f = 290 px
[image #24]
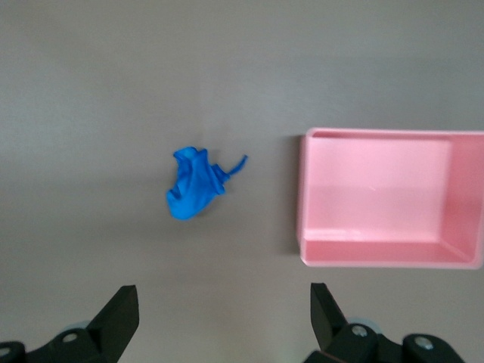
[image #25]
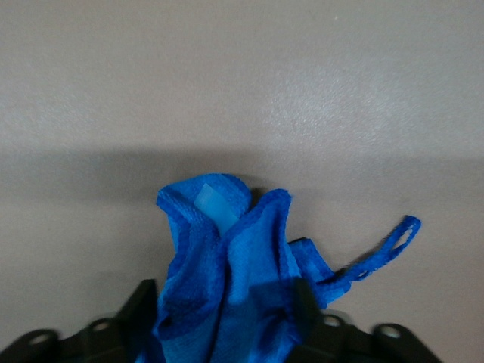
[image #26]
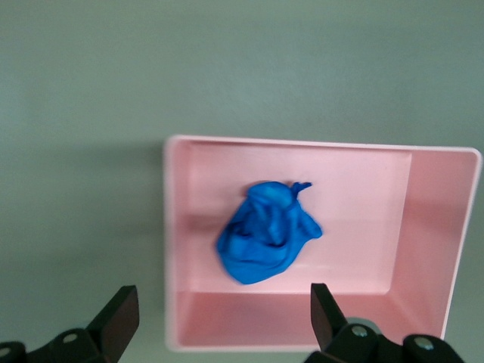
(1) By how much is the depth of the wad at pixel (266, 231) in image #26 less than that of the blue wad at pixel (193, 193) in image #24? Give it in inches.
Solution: 7.8 inches.
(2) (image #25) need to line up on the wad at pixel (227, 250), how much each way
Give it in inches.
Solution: 0.1 inches right, 1.3 inches up.
